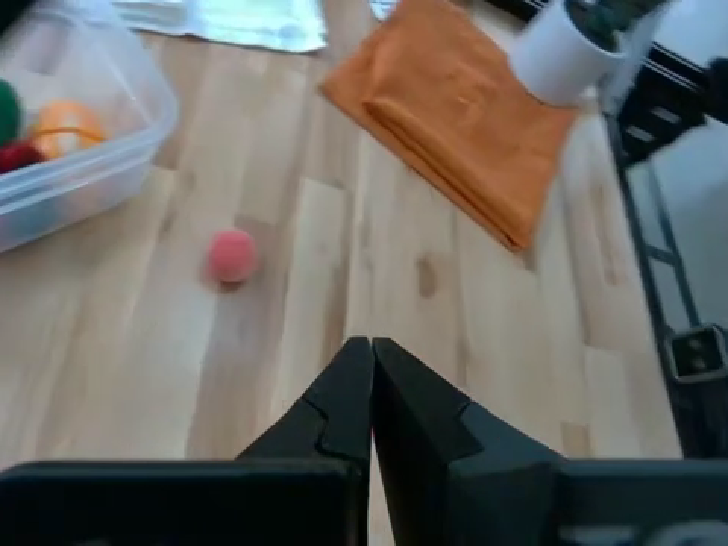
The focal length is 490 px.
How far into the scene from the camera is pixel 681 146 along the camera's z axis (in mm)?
2816

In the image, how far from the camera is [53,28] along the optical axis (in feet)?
1.06

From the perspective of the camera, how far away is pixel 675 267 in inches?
88.91

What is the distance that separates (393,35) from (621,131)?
480mm

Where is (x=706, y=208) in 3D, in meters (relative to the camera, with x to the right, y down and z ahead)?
(1.758, -0.332, 2.630)

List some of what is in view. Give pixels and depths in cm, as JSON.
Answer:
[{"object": "table", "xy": [316, 311], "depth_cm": 32.5}]

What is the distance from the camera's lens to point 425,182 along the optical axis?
1.394ft

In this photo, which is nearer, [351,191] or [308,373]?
[308,373]

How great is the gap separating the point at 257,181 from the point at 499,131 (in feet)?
0.88

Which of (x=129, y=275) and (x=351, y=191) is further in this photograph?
(x=351, y=191)

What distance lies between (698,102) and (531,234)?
0.49 metres

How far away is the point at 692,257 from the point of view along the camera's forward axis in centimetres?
236.2

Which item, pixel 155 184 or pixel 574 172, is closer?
pixel 155 184

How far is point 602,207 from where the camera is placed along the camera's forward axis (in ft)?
1.75

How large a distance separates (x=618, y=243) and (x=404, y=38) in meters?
0.30

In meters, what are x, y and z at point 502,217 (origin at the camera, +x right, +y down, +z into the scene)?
(0.119, -0.048, 0.434)

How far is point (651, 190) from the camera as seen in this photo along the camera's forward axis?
245.8 cm

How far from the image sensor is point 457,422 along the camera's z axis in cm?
6.8
